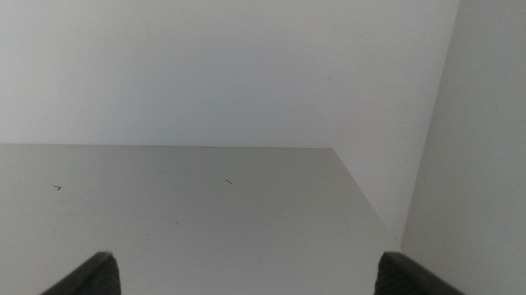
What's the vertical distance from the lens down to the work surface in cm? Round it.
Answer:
25 centimeters
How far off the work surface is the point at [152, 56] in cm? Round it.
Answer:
14 centimeters
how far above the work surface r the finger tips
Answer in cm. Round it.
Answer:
17 centimeters
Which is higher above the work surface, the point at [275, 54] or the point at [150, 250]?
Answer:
the point at [275, 54]
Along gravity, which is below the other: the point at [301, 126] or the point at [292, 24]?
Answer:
the point at [301, 126]
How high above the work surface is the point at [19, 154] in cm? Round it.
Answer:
0 centimeters
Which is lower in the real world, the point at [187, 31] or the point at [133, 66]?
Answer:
the point at [133, 66]
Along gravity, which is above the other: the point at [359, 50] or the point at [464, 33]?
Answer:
the point at [464, 33]
